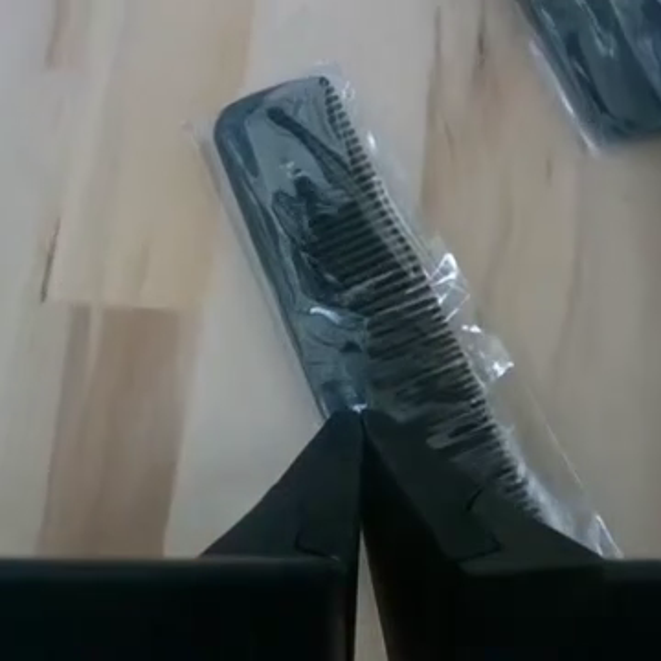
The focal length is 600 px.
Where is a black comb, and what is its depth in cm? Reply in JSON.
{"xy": [375, 340], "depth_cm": 11.4}
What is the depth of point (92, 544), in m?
0.12
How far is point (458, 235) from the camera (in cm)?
11.7
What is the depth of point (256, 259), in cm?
12.3
